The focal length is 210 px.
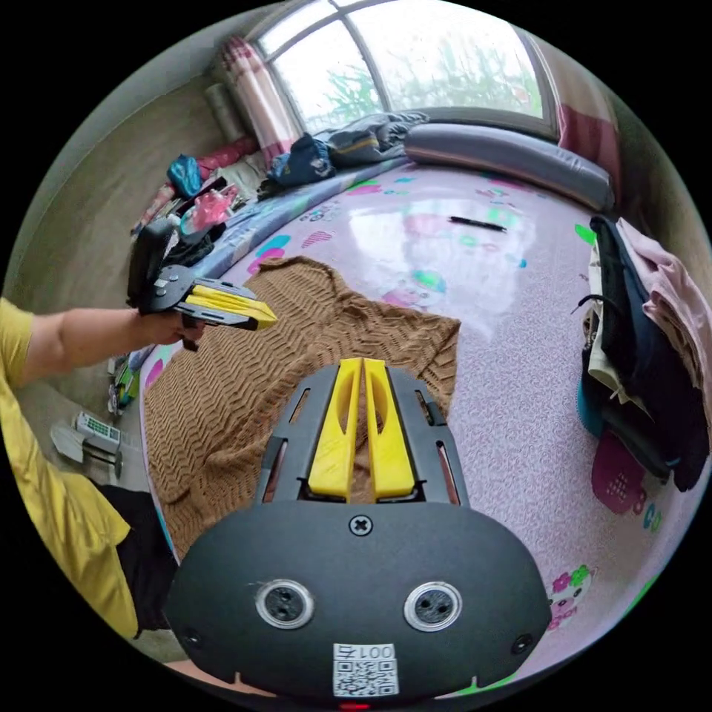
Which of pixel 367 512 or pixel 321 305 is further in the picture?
pixel 321 305

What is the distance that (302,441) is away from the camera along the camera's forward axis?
0.235 feet

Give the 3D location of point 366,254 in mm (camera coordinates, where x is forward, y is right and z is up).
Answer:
(391, 20, 221)

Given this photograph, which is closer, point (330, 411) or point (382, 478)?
point (382, 478)

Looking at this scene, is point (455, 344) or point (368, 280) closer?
point (455, 344)

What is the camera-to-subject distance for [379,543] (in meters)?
0.040

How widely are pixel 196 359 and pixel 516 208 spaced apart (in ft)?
2.902

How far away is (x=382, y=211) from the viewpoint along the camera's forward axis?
477 mm

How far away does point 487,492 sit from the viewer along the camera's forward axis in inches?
6.41

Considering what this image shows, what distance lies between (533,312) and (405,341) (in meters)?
0.205

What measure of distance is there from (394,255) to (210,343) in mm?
430

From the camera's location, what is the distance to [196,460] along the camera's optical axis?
259 mm

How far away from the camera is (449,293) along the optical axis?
29.2cm

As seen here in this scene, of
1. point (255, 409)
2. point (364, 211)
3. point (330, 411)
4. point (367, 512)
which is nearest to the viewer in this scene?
point (367, 512)

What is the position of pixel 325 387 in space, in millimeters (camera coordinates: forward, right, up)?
(95, -14, -11)

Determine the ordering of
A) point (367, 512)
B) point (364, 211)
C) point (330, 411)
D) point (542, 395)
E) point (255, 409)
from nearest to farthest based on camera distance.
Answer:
point (367, 512), point (330, 411), point (542, 395), point (255, 409), point (364, 211)

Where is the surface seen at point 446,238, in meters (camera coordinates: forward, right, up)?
(0.358, 0.182, 0.255)

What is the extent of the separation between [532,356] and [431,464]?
253 millimetres

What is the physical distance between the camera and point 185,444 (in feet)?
0.921

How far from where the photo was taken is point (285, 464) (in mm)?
64

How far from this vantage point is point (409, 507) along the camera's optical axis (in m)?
0.047

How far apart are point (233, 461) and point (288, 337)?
204mm

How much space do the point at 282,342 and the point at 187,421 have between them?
0.242 m
